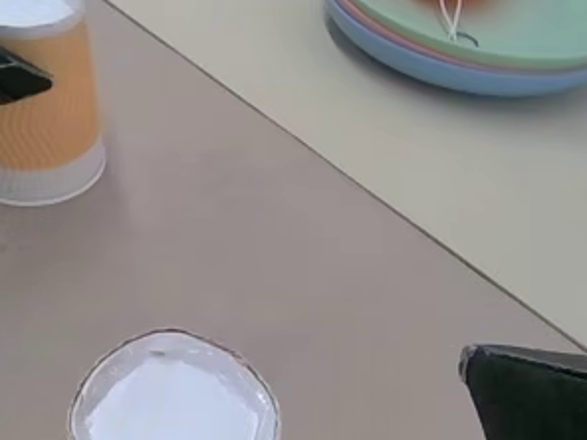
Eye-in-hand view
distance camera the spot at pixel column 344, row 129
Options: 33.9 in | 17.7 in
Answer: 17.7 in
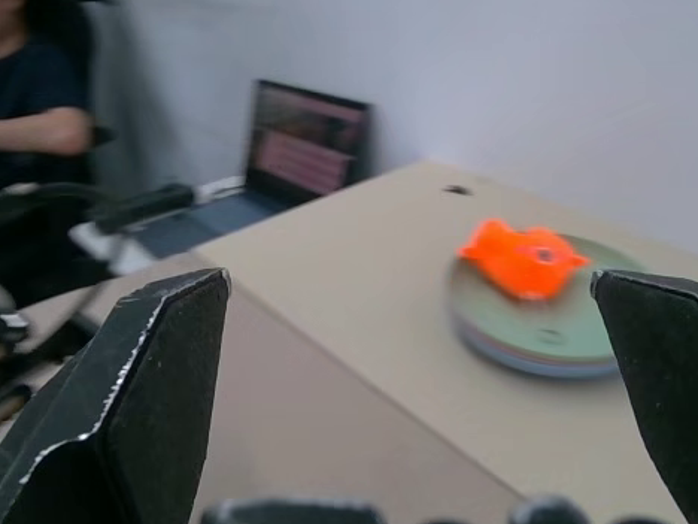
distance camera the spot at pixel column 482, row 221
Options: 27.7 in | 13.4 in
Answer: 27.7 in
